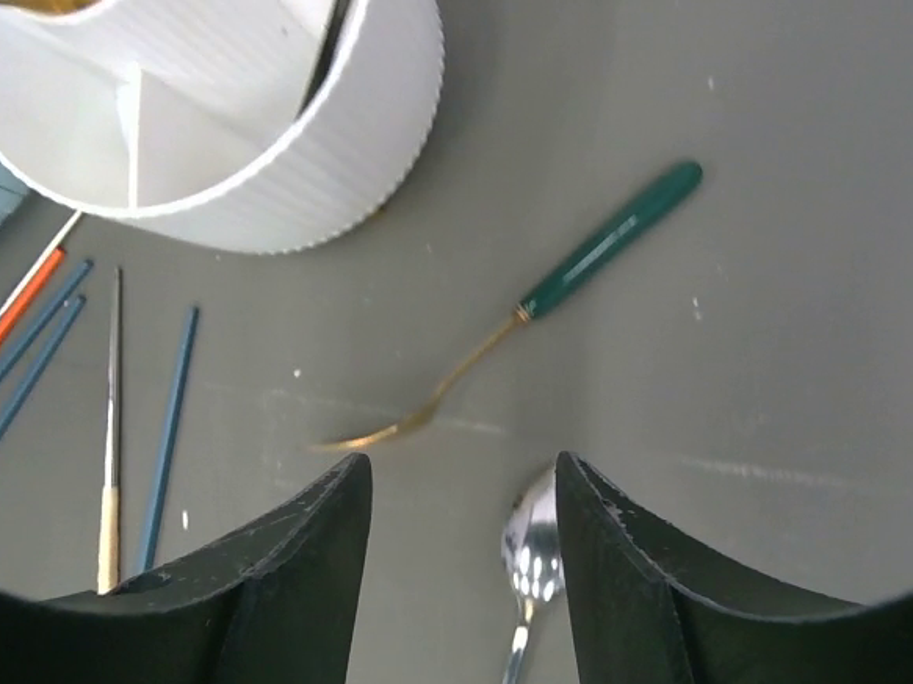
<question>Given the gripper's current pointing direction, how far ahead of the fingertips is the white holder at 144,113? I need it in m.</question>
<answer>approx. 0.093 m</answer>
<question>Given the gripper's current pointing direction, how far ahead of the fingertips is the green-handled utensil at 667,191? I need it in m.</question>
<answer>approx. 0.120 m</answer>
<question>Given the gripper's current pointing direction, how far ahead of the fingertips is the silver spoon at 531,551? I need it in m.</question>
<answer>approx. 0.025 m</answer>
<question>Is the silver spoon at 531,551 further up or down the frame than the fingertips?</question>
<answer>down</answer>
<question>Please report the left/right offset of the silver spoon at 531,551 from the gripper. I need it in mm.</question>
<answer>right by 25 mm</answer>
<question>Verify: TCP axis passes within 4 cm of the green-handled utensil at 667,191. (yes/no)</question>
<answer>no</answer>
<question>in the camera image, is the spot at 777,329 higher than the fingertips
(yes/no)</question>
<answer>yes</answer>
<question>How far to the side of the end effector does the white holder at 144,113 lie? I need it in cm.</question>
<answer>left by 9.3 cm</answer>
